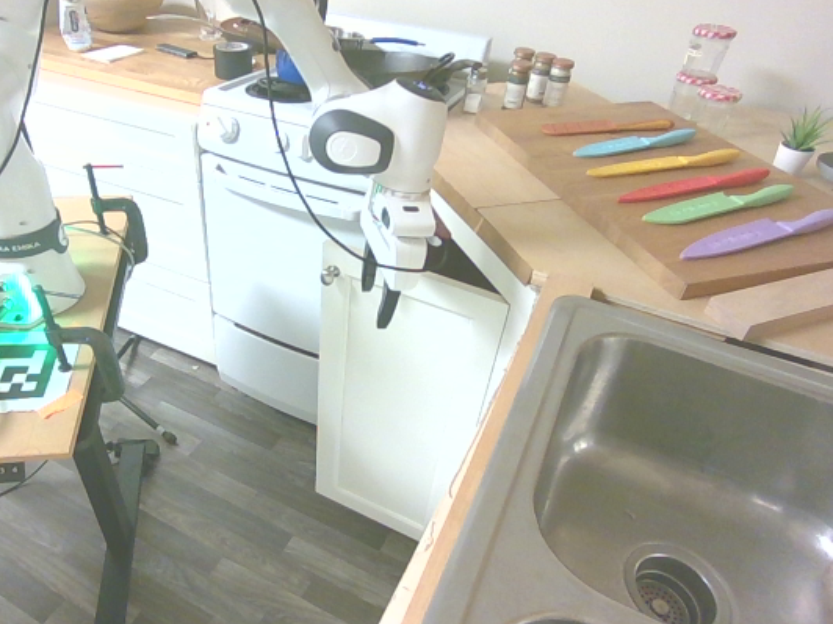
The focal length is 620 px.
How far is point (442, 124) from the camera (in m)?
0.79
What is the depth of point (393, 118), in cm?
77.4
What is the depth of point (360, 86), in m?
0.85
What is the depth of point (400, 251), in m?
0.82
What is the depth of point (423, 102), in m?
0.76
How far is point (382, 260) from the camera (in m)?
0.89
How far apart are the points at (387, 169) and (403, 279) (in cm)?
14.8
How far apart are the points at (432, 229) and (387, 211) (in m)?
0.06
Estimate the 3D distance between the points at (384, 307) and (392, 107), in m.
0.29
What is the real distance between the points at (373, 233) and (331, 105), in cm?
21.6
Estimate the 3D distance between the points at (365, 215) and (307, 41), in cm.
27.1
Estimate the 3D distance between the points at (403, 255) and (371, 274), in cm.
18.0
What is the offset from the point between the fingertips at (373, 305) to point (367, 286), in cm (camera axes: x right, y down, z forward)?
-0.9, -3.1, 2.6
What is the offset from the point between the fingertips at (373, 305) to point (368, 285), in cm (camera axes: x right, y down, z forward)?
-0.6, -3.4, 2.4
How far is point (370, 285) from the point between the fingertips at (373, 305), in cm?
4.2
